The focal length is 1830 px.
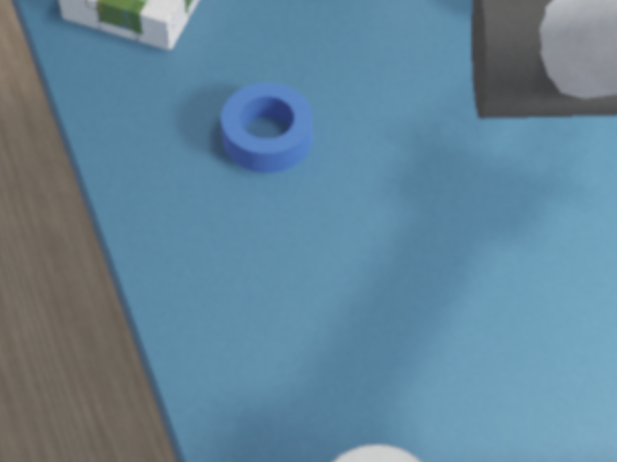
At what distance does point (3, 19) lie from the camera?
7.767 ft

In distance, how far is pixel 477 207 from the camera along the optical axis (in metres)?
1.07

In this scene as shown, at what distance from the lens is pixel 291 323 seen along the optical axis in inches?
40.22

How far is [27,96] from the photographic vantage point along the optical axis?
2.29 m
